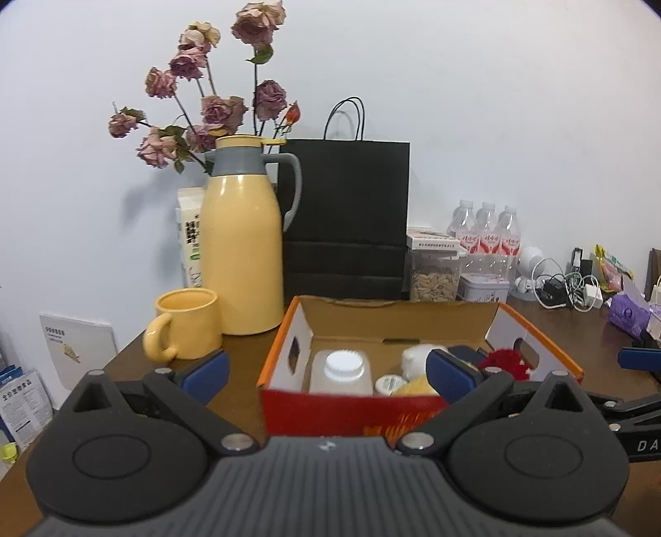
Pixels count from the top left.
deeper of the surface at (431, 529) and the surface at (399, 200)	surface at (399, 200)
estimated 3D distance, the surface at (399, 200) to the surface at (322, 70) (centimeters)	36.3
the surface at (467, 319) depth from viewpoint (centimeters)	45.1
